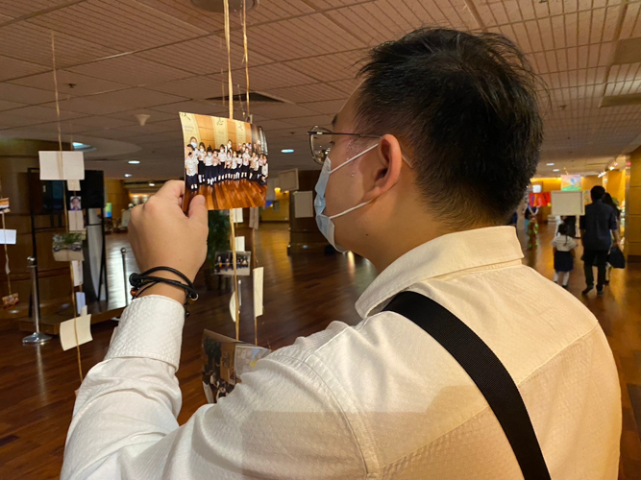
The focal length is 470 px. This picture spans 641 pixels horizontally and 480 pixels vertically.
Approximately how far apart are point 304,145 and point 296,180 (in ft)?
19.2

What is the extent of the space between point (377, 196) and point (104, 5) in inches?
78.8

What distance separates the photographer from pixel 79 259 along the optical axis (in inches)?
177

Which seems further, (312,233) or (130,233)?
(312,233)

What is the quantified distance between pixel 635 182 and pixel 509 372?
38.5ft

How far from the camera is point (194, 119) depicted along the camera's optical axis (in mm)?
847

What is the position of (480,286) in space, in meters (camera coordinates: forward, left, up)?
(0.60, -0.20, -0.06)

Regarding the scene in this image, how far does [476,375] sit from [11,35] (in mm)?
2893

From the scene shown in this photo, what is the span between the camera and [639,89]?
14.4 ft

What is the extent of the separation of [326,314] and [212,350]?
504 cm

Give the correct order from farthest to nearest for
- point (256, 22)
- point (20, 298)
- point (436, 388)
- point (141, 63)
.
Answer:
1. point (20, 298)
2. point (141, 63)
3. point (256, 22)
4. point (436, 388)

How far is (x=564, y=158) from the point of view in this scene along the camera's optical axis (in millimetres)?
11633

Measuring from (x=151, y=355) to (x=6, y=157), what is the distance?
687 centimetres

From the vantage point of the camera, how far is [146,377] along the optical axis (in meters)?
0.71

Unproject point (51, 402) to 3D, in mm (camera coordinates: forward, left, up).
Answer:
(3684, 2088, -1264)

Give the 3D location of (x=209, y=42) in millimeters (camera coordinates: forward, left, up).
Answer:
(2666, 621, 1109)

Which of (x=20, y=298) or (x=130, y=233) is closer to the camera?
(x=130, y=233)

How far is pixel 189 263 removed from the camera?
2.63 feet

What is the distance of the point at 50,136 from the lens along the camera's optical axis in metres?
6.27

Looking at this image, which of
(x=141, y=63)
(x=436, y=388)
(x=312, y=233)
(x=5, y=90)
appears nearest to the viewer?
(x=436, y=388)

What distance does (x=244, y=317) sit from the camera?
19.9 feet

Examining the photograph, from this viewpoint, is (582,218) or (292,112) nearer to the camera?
(292,112)

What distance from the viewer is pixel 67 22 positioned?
2301 millimetres
